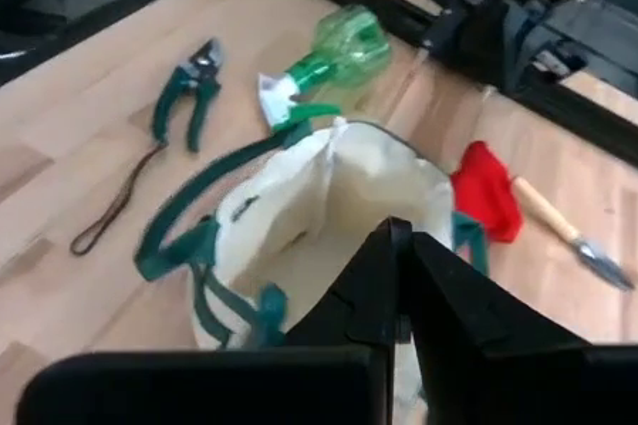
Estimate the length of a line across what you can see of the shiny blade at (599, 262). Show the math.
Real size: about 8.1 cm
Edge pixels: (574, 242), (633, 289)
Size in the image = sqrt((633 - 574)^2 + (289 - 242)^2) = 75 px
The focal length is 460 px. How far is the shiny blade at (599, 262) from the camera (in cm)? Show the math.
Distance = focal length * real size / size in the image = 460 * 8.1 / 75 = 49.7 cm
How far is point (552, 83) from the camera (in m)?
0.51
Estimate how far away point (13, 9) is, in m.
1.51
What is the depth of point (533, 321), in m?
0.06
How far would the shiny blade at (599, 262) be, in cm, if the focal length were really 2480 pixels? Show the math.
Distance = focal length * real size / size in the image = 2480 * 8.1 / 75 = 267.8 cm
